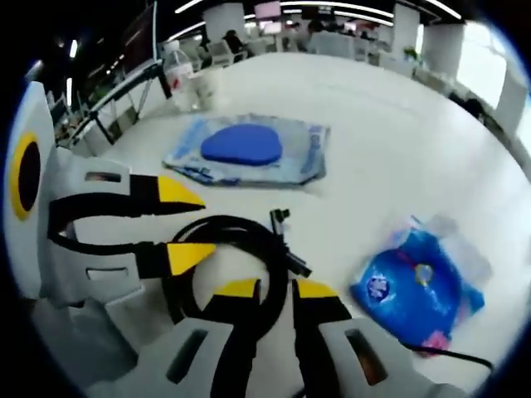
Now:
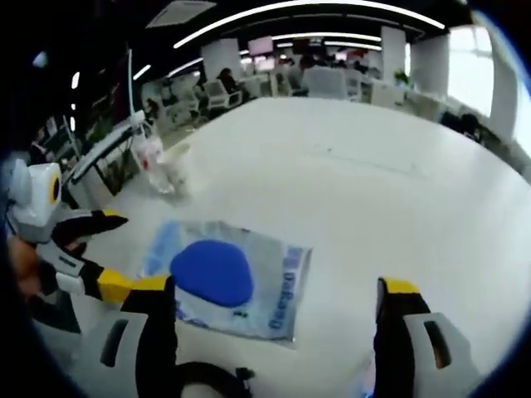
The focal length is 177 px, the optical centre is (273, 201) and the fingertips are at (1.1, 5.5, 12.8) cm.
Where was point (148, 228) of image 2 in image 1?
[175, 131]
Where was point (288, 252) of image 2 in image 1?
[311, 127]
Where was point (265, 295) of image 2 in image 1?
[294, 154]
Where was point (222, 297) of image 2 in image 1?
[255, 156]
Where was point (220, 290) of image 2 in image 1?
[252, 153]
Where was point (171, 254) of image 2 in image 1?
[200, 139]
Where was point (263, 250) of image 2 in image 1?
[289, 127]
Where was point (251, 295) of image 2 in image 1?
[282, 154]
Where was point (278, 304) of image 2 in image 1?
[307, 156]
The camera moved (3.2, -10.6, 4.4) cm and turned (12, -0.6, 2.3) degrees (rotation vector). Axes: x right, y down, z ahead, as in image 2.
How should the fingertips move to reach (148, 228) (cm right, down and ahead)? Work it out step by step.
In image 1: (175, 131)
Lens distortion: too large to triangulate
Depth: about 25.3 cm
Right of the camera: about -22.1 cm
Down from the camera: about 4.7 cm
From the fingertips = (right, down, depth) - fingertips = (-22.1, 4.7, 25.3) - (1.1, 5.5, 12.8) = (-23.2, -0.8, 12.5) cm
Between the fingers? no
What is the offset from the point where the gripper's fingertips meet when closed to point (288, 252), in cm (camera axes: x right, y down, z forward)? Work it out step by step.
In image 1: (311, 127)
Lens distortion: too large to triangulate
Depth: about 17.9 cm
Right of the camera = (x - centre x) * depth / focal length = (288 - 273) * 17.9 / 177 = 1.5 cm
Down from the camera = (y - centre y) * depth / focal length = (252 - 201) * 17.9 / 177 = 5.2 cm
From the fingertips = (right, down, depth) - fingertips = (1.5, 5.2, 17.9) - (1.1, 5.5, 12.8) = (0.4, -0.3, 5.1) cm
Between the fingers? no
